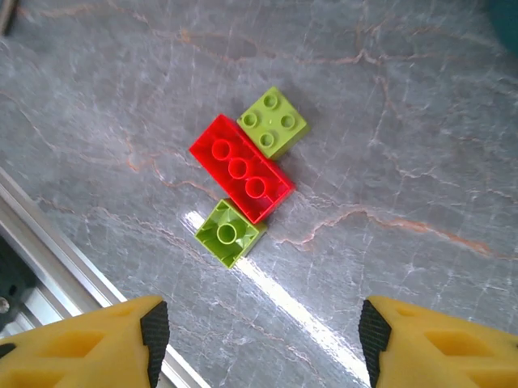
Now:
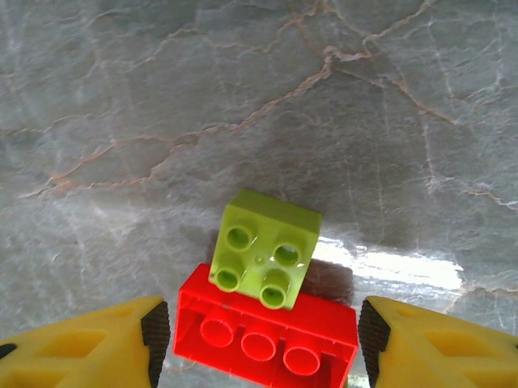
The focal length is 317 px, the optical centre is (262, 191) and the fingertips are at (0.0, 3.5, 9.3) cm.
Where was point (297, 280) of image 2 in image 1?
[282, 141]
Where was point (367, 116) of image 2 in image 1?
[362, 92]
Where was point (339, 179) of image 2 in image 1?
[330, 115]
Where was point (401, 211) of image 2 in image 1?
[350, 147]
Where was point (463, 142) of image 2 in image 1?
[396, 128]
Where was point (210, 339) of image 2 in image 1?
[215, 153]
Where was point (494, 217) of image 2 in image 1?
[391, 174]
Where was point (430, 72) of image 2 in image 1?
[400, 87]
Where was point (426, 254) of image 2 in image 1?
[349, 178]
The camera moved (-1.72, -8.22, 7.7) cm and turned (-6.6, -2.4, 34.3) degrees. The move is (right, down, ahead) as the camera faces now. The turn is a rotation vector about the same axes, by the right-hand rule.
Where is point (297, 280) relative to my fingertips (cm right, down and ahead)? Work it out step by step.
Match in image 1: (282, 141)
Lens distortion: small
Without the rotation = (282, 141) rotated by (6.6, 2.4, -34.3) degrees = (252, 98)
Disparity in y = 98 − 280 = -182 px
Pixels from centre = 98 − 191 = -93 px
Depth = (focal length × move down − pixels from centre × move ahead) ÷ disparity = (317 × (-8.22) − (-93) × 7.7) ÷ (-182) = (-2605.74 − (-716.1)) ÷ (-182) = -1889.64 ÷ (-182) = 10.4 cm
Right of the camera = (x − centre x) × depth ÷ focal length = (297 − 262) × 10.4 ÷ 317 = 1.1 cm
Down from the camera = (y − centre y) × depth ÷ focal length = (280 − 191) × 10.4 ÷ 317 = 2.9 cm
From the fingertips = (right, down, depth) − fingertips = (1.1, 2.9, 10.4) − (0.0, 3.5, 9.3) = (1.1, -0.6, 1.1) cm
Is that point where the fingertips would close? maybe
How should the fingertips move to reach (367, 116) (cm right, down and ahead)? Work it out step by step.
Match in image 1: (362, 92)
Lens distortion: small
Without the rotation = (362, 92) rotated by (6.6, 2.4, -34.3) degrees = (292, 4)
Disparity in y = 4 − 116 = -112 px
Pixels from centre = 4 − 191 = -187 px
Depth = (focal length × move down − pixels from centre × move ahead) ÷ disparity = (317 × (-8.22) − (-187) × 7.7) ÷ (-112) = (-2605.74 − (-1439.9)) ÷ (-112) = -1165.84 ÷ (-112) = 10.4 cm
Right of the camera = (x − centre x) × depth ÷ focal length = (367 − 262) × 10.4 ÷ 317 = 3.4 cm
Down from the camera = (y − centre y) × depth ÷ focal length = (116 − 191) × 10.4 ÷ 317 = -2.5 cm
From the fingertips = (right, down, depth) − fingertips = (3.4, -2.5, 10.4) − (0.0, 3.5, 9.3) = (3.4, -6.0, 1.1) cm
Is that point where the fingertips would close? no
